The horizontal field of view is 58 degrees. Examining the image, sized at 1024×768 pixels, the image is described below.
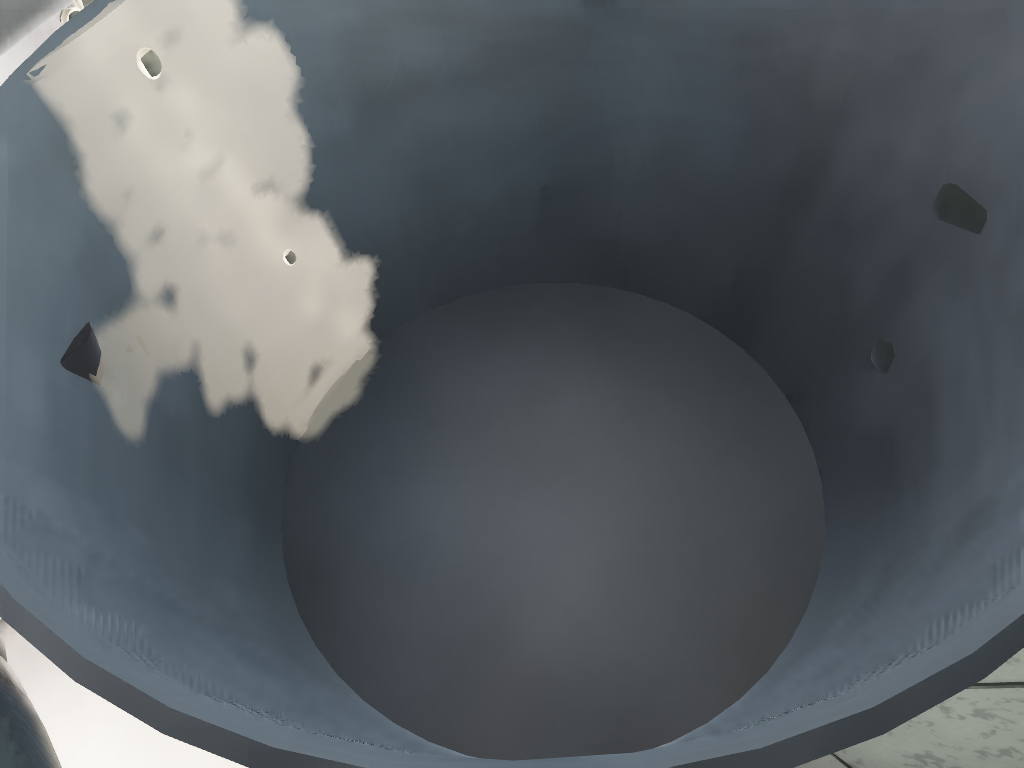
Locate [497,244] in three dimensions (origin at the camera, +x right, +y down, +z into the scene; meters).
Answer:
(-0.003, -0.025, 0.164)

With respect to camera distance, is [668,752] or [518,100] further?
[518,100]

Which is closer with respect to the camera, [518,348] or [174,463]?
[174,463]

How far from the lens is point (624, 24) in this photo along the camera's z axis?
0.448ft

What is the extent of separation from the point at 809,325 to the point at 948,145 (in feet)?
0.122

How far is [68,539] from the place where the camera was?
0.083 metres

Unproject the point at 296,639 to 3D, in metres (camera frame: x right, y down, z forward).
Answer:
(-0.029, 0.035, 0.126)

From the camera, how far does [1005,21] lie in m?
0.102

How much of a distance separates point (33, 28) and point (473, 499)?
10.3 cm

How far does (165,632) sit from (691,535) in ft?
0.265

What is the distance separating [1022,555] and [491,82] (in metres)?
0.104

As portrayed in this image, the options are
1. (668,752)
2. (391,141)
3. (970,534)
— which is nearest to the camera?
(668,752)

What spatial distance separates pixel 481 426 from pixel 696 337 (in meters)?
0.041

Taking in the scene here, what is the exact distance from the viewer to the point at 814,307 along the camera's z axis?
141mm

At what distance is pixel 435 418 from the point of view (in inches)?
6.08

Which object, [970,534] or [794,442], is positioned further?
[794,442]

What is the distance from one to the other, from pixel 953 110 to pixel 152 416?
105mm

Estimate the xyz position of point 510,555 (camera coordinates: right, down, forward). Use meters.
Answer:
(0.000, 0.026, 0.139)

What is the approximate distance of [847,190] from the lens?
0.423 ft

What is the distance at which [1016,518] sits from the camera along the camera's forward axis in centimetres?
8.0

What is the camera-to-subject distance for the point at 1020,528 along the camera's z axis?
77mm

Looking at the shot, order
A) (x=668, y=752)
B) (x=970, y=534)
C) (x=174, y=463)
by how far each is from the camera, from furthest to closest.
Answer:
(x=174, y=463)
(x=970, y=534)
(x=668, y=752)

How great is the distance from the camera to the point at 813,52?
125 millimetres
